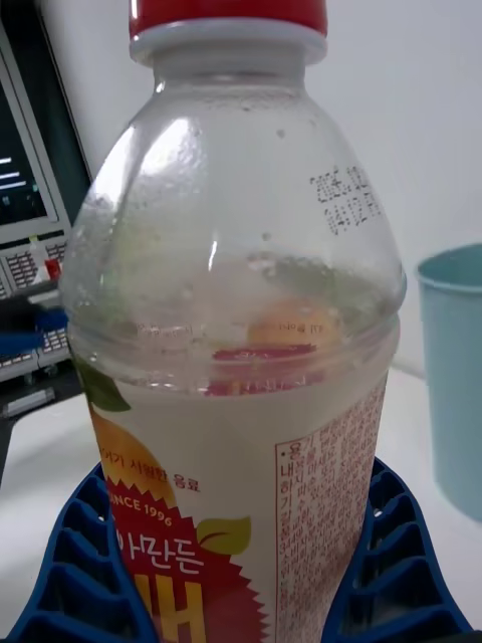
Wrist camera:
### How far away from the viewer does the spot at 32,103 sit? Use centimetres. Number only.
260.3

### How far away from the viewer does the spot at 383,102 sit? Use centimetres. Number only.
49.8

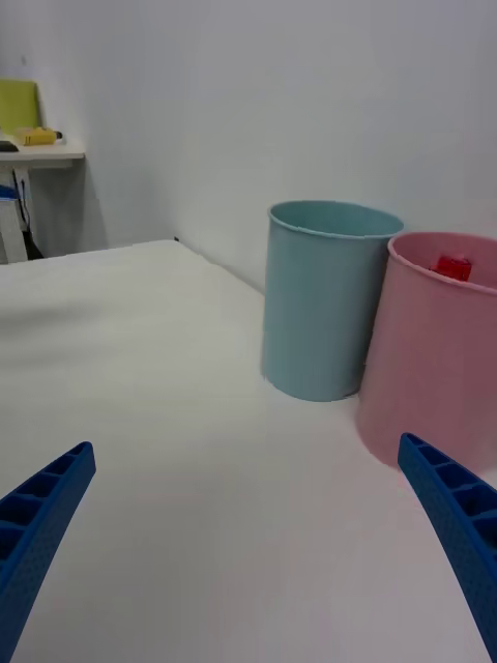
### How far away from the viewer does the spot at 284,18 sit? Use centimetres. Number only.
59.0

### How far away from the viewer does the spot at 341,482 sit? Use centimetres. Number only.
41.8

